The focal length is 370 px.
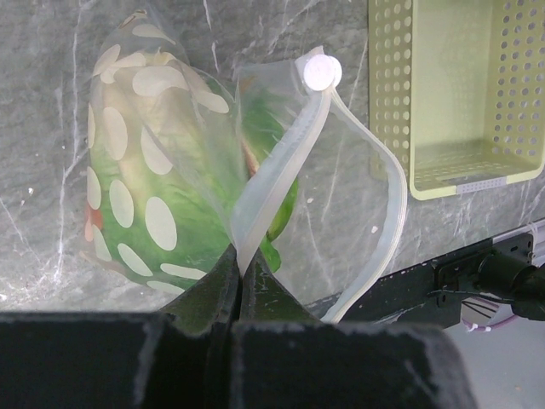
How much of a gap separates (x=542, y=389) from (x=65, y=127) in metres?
0.94

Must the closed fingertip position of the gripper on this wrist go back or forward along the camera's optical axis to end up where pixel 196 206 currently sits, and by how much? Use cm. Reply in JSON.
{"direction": "forward", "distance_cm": 6.3}

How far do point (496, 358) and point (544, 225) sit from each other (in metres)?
0.25

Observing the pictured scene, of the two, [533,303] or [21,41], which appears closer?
[21,41]

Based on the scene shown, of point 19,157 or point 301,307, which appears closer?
point 301,307

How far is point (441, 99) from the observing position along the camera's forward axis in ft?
1.58

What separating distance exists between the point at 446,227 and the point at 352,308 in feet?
0.60

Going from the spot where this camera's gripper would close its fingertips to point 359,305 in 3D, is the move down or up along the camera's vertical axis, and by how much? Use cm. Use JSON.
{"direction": "down", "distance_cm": 11.9}

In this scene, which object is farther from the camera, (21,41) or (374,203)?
(374,203)

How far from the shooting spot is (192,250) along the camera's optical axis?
0.708 feet

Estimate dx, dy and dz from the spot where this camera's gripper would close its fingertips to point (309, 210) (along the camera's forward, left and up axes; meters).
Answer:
(0.294, -0.054, 0.012)

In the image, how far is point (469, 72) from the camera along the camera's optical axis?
1.606 feet

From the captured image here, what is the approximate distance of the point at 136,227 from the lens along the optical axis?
0.729ft

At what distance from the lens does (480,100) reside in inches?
19.93

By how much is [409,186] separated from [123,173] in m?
0.29

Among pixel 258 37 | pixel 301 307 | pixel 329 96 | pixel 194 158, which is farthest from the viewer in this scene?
pixel 258 37

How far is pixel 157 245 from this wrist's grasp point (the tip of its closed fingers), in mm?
94

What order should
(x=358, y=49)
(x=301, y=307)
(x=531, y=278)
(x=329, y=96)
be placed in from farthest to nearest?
(x=531, y=278) → (x=358, y=49) → (x=329, y=96) → (x=301, y=307)

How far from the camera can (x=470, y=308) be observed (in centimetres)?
58.7

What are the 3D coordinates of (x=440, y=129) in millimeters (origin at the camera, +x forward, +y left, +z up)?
(491, -222, 99)

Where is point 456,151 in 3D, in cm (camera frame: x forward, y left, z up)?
(51.0, -25.2, 7.3)

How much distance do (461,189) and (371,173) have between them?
103 millimetres

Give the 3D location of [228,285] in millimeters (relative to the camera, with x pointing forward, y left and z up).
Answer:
(98, 12, -22)

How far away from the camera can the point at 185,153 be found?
0.21 metres

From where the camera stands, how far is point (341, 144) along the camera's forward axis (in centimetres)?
44.1

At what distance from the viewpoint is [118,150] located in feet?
0.71

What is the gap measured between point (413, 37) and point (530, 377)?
707 millimetres
